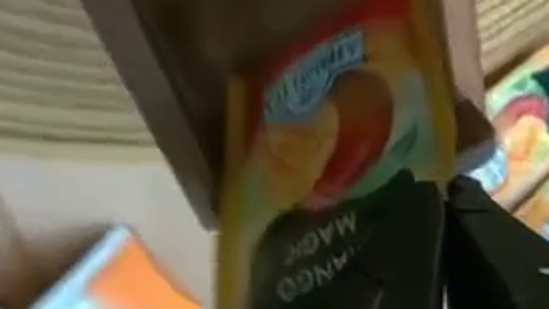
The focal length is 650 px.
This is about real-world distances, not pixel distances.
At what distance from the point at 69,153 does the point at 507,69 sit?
0.16 m

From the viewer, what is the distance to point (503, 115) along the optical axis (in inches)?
9.74

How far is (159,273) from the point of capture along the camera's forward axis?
10.11 inches

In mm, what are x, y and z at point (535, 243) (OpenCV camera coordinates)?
(32, 11, 77)

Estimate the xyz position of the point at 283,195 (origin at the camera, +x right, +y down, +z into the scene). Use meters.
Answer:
(0.002, 0.008, 0.133)

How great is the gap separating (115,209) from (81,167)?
0.069 ft

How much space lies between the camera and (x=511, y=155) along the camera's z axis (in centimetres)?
26.5

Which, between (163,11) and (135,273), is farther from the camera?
(135,273)

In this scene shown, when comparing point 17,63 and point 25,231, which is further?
point 25,231

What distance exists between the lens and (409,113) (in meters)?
0.12

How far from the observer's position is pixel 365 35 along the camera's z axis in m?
0.14

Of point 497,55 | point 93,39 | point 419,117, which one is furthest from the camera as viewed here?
point 497,55

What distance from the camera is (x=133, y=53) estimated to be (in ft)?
0.48

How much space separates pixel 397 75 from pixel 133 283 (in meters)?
0.16

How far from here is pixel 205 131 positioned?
6.60 inches

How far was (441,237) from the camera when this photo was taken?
84 millimetres

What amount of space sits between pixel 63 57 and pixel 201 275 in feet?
0.35
